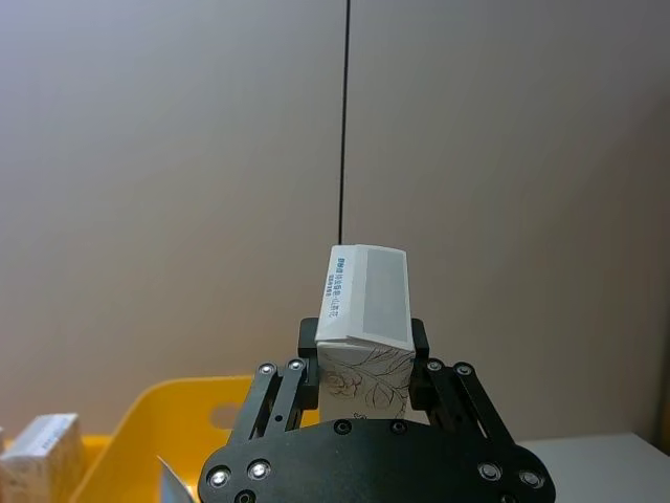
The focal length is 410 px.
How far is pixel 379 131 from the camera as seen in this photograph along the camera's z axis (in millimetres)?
449

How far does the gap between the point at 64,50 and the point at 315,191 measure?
278 millimetres

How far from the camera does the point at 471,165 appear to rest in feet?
1.536

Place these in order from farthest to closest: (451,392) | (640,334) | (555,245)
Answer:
(640,334), (555,245), (451,392)

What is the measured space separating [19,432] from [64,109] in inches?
13.65

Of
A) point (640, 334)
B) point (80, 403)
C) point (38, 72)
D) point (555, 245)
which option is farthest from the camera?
point (640, 334)

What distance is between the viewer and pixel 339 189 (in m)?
0.454

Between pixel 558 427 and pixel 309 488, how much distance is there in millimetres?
558

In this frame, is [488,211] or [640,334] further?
[640,334]

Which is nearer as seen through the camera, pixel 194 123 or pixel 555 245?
pixel 194 123

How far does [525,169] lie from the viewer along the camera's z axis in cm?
47.7

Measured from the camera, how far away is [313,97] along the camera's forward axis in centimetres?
43.5

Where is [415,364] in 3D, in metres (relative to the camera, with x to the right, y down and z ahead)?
(0.029, 0.041, 0.151)

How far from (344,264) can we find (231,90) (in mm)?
325

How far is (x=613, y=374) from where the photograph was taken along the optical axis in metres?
0.540

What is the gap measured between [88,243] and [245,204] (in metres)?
0.166

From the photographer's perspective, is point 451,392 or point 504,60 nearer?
point 451,392

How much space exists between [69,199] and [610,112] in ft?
1.993

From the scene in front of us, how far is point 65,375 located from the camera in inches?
17.32

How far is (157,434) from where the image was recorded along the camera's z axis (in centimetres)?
41.1

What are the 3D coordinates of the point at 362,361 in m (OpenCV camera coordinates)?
(0.009, 0.039, 0.148)

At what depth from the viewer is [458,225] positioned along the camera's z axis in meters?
0.478

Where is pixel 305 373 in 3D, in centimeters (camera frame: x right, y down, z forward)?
(-1.1, 4.4, 14.8)
